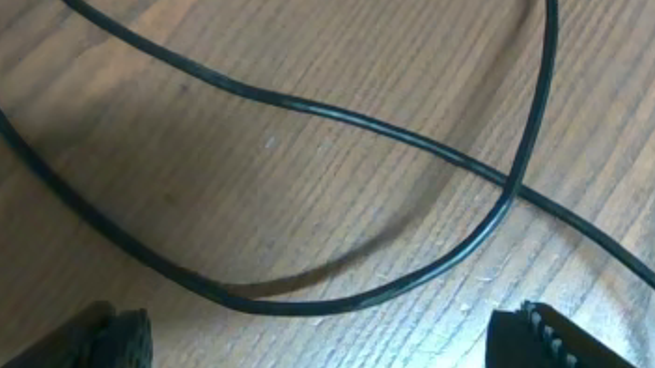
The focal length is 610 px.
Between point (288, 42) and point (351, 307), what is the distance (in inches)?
3.80

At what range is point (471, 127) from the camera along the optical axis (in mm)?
222

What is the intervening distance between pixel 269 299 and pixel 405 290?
47 mm

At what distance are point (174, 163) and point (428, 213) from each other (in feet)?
0.297

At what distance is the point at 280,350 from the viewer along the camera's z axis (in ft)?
0.675

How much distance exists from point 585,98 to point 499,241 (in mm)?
65

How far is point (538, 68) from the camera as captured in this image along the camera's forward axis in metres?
0.228

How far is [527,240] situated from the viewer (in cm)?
21.9

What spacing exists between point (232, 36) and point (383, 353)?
12.3 cm

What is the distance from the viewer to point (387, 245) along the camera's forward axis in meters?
0.214

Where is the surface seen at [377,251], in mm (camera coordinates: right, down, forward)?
(17, 23, 213)

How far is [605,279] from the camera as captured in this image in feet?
0.721

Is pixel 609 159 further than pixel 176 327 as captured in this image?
Yes

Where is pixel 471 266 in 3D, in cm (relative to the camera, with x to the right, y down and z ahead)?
(5.0, 2.8, 21.6)

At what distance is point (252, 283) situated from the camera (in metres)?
0.208

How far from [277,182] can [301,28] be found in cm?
5.8

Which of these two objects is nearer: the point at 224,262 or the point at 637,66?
the point at 224,262

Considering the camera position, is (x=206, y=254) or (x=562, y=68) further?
(x=562, y=68)

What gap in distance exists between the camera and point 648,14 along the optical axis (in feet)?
0.773

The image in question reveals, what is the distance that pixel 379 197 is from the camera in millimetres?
216

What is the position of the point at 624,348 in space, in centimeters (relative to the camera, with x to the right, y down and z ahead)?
(10.3, 5.7, 21.8)
